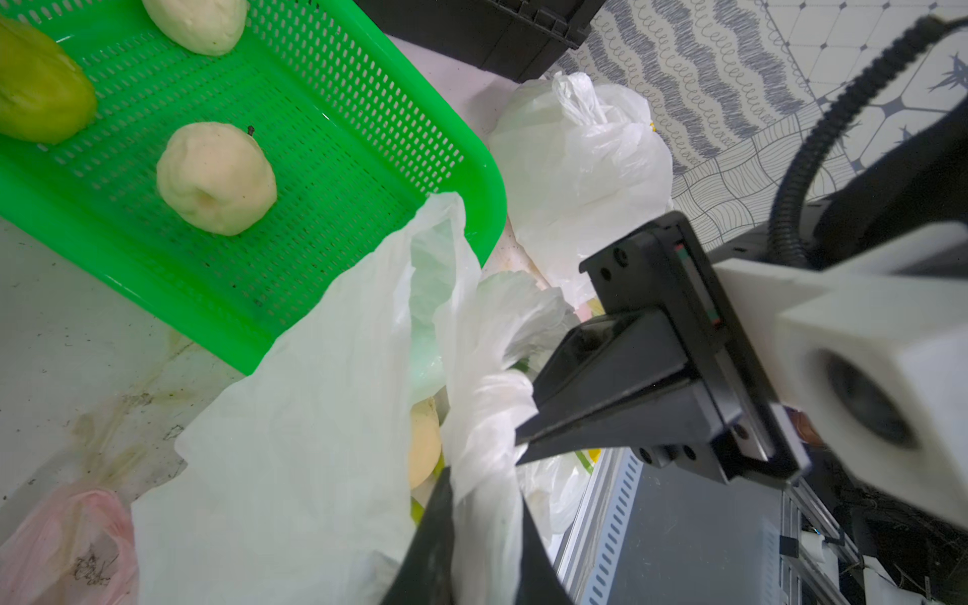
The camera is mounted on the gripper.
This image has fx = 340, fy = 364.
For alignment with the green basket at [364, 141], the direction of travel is left.
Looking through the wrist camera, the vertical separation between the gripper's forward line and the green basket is 60 millimetres up.
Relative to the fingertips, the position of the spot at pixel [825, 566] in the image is lower.
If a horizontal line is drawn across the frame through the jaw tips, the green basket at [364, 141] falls above it.
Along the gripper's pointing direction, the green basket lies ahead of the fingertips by 325 millimetres.
